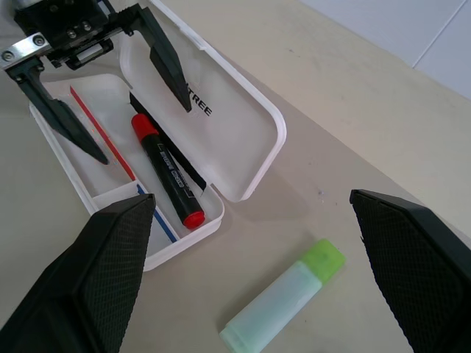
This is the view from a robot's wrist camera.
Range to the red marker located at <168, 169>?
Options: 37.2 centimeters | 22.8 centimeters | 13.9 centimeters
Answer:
22.8 centimeters
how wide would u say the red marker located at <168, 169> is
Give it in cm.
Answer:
1.6 centimeters
